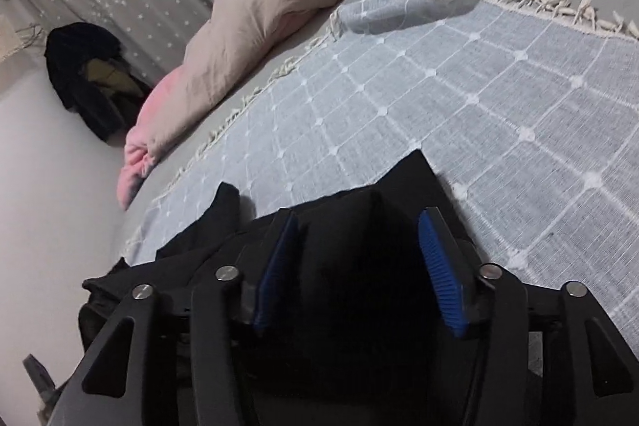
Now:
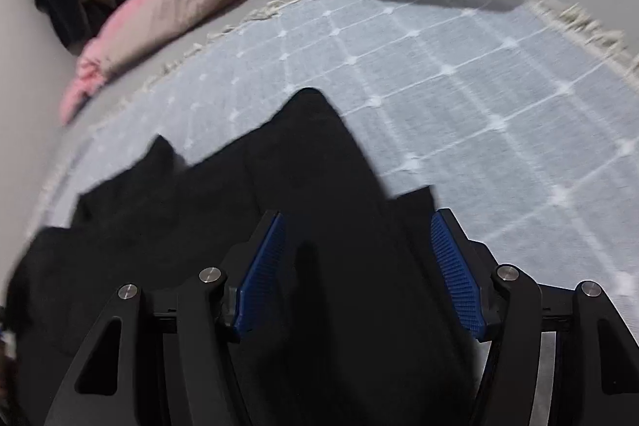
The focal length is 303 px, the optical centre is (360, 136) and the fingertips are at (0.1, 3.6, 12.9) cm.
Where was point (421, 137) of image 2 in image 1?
[419, 126]
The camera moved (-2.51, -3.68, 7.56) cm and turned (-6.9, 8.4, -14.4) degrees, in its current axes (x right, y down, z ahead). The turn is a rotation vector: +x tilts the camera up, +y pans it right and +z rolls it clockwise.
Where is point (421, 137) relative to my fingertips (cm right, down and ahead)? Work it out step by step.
Same point in image 1: (419, 126)
Lens distortion: small
With the camera's turn undone = (419, 126) rotated by (6.9, -8.4, 14.4) degrees = (380, 99)
Parallax in x = 380 - 421 = -41 px
Pixels from centre = 380 - 360 = 20 px
Depth = (focal length × move right - pixels from centre × move ahead) / parallax = (303 × (-2.51) - 20 × 7.56) / (-41) = (-760.53 - 151.2) / (-41) = -911.73 / (-41) = 22.2 cm
Right of the camera = (x - centre x) × depth / focal length = (421 - 360) × 22.2 / 303 = 4.5 cm
Down from the camera = (y - centre y) × depth / focal length = (137 - 136) × 22.2 / 303 = 0.1 cm
From the fingertips = (right, down, depth) - fingertips = (4.5, 0.1, 22.2) - (0.1, 3.6, 12.9) = (4.4, -3.5, 9.3) cm
Between the fingers? no
